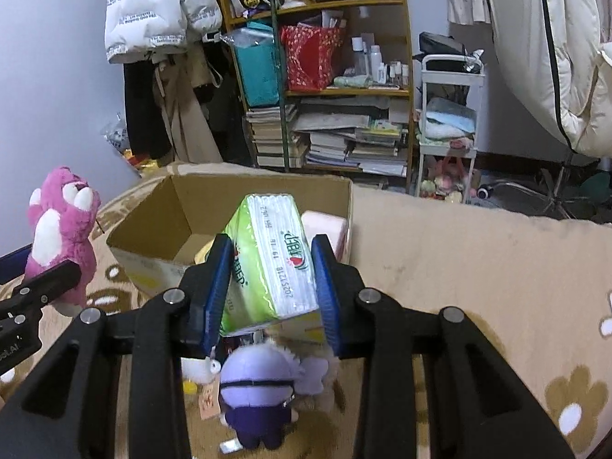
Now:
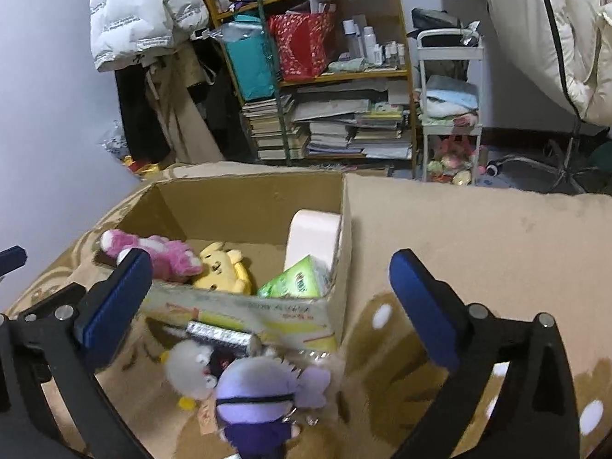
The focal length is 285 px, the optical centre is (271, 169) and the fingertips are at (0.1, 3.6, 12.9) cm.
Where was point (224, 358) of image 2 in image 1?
[229, 344]
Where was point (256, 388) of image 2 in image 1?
[260, 372]
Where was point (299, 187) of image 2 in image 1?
[307, 190]
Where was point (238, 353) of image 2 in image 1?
[243, 339]
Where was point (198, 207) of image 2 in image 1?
[209, 202]
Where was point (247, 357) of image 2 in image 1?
[251, 344]
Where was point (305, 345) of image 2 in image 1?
[305, 335]
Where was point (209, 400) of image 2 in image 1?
[213, 385]
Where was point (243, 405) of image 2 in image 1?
[247, 389]
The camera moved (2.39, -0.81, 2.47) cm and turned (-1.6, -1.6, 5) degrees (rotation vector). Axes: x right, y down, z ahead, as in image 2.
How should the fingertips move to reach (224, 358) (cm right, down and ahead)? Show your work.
Same point in image 1: (229, 344)
Lens distortion: too large to triangulate
Depth ≈ 22.5 cm
Right of the camera ≈ -4.5 cm
Down from the camera ≈ 18.0 cm
From the fingertips = (right, down, depth) − fingertips = (-4.5, 18.0, 22.5) − (0.1, 3.6, 12.9) = (-4.6, 14.4, 9.6) cm
If I closed now, would that point be between the fingertips? no
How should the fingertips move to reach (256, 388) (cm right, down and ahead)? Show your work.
Same point in image 1: (260, 372)
Lens distortion: too large to triangulate
Depth ≈ 17.6 cm
Right of the camera ≈ -1.2 cm
Down from the camera ≈ 17.3 cm
From the fingertips = (right, down, depth) − fingertips = (-1.2, 17.3, 17.6) − (0.1, 3.6, 12.9) = (-1.3, 13.7, 4.7) cm
If I closed now, would that point be between the fingertips? no
